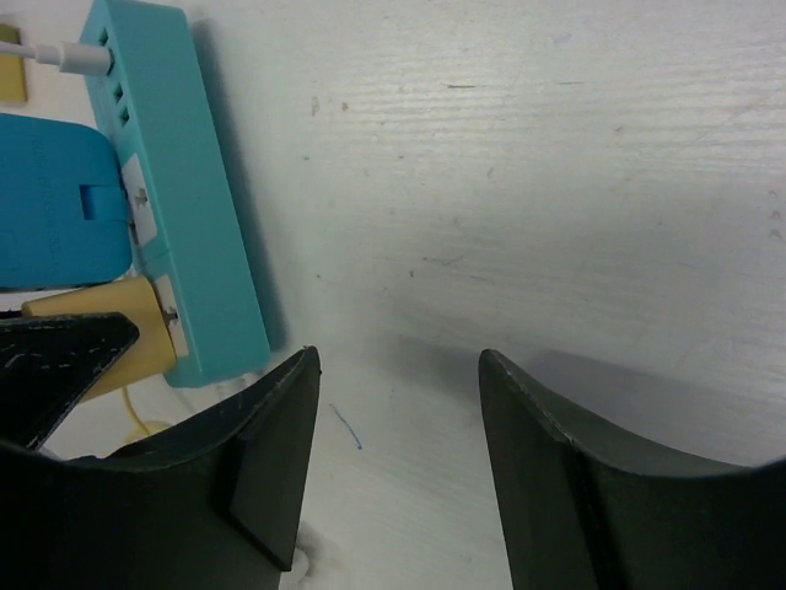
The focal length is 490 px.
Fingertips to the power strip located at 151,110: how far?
About 13.5 centimetres.
